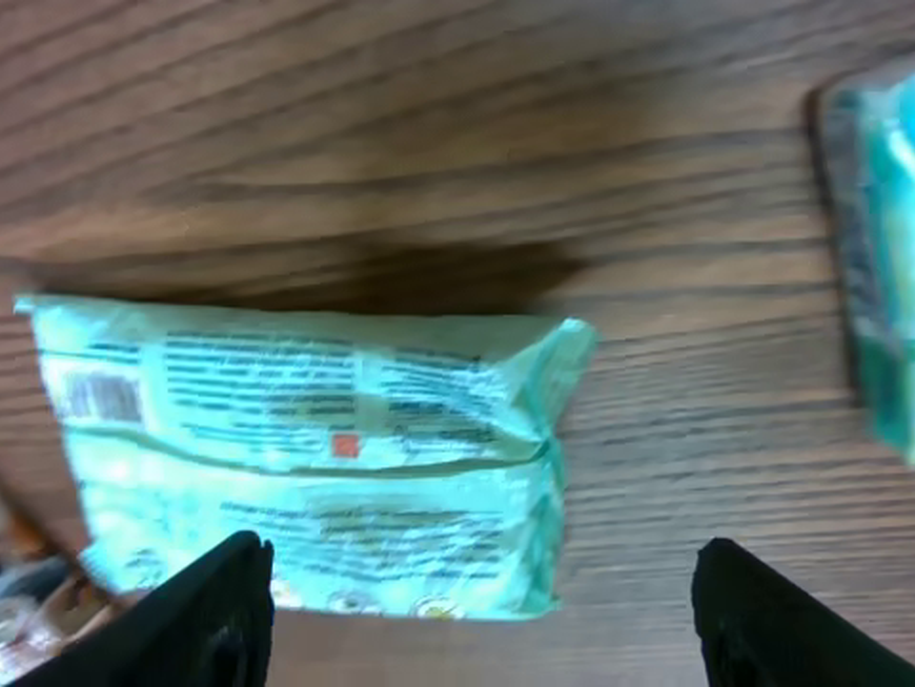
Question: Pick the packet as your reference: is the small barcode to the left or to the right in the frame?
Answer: left

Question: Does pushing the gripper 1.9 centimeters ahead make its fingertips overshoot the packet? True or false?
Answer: False.

